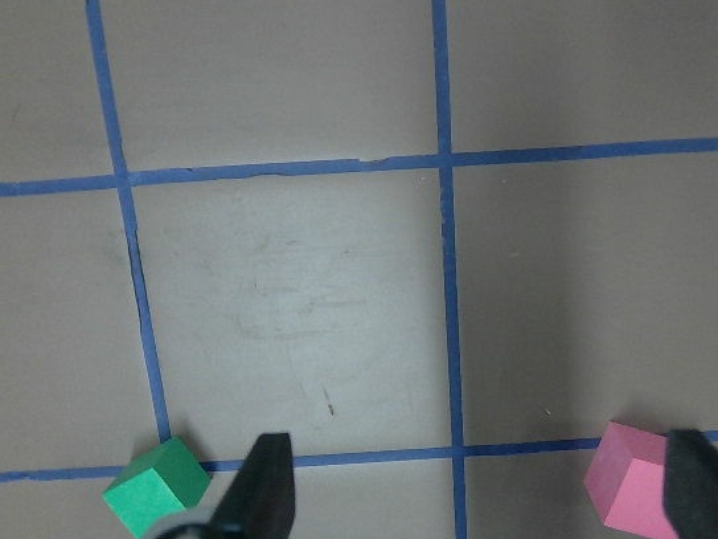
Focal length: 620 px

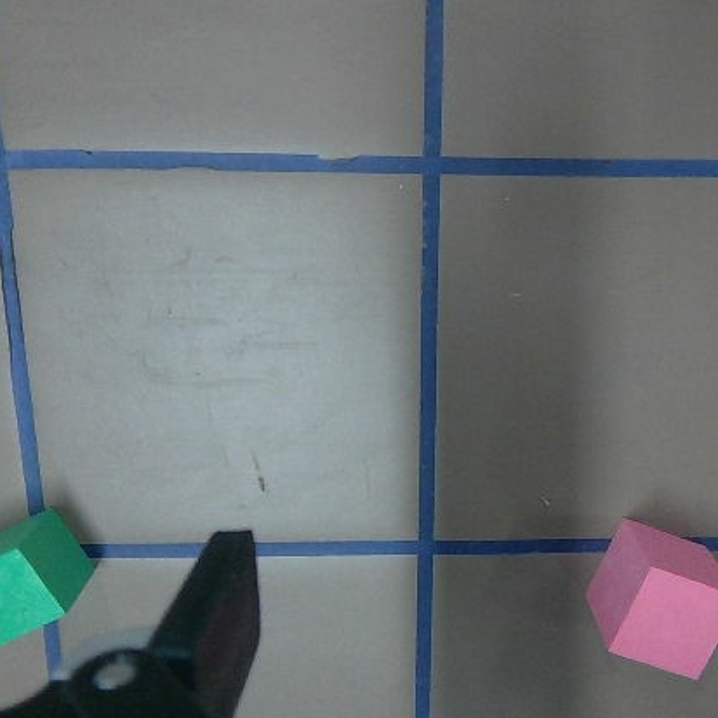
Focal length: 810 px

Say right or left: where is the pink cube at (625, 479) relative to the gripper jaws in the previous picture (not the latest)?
right

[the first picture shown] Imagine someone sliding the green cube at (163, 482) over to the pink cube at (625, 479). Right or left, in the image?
right

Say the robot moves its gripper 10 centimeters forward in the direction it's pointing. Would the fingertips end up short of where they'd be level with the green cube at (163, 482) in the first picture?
yes

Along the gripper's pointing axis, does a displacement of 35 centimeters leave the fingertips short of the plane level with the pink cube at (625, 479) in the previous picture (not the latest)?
no

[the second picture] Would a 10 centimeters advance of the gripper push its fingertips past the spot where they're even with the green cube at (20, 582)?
no

